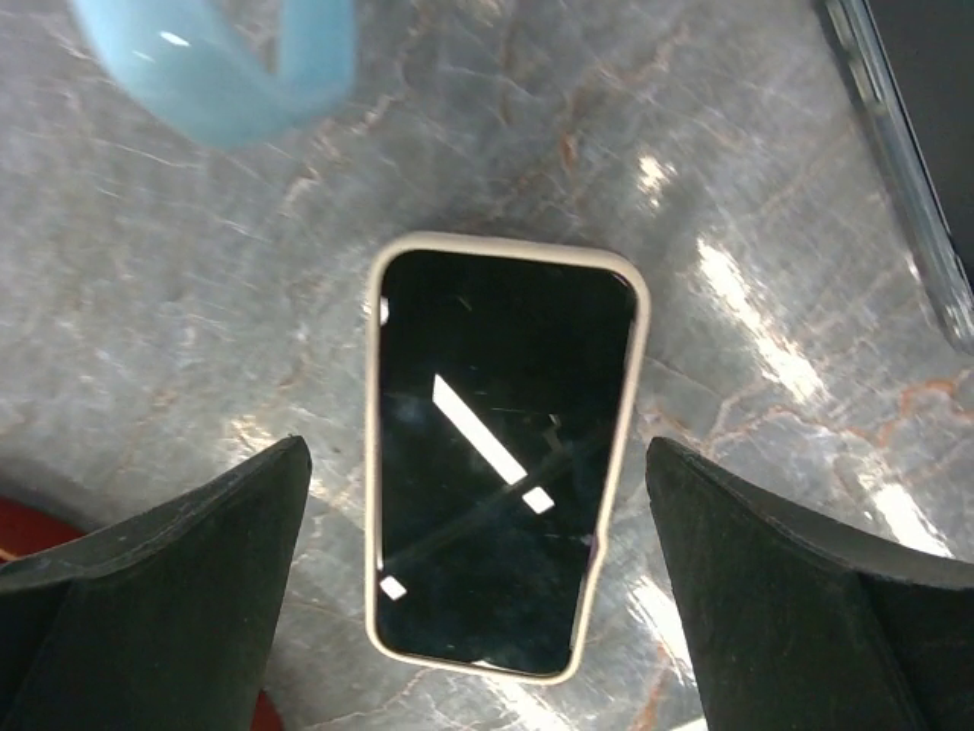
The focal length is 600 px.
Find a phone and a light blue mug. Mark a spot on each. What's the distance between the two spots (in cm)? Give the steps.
Phone: pixel (509, 343), depth ≈ 16.4 cm
Light blue mug: pixel (174, 54), depth ≈ 6.3 cm
Difference in the image plane ≈ 4.8 cm
Depth difference = 16.4 − 6.3 = 10.1 cm
Total distance = √(difference in the image plane² + depth difference²) = √(4.8² + 10.1²) = 11.2 cm
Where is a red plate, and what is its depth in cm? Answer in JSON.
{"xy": [28, 532], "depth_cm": 21.2}
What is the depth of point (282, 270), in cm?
17.7
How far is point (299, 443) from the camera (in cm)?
14.6
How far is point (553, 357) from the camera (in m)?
0.164
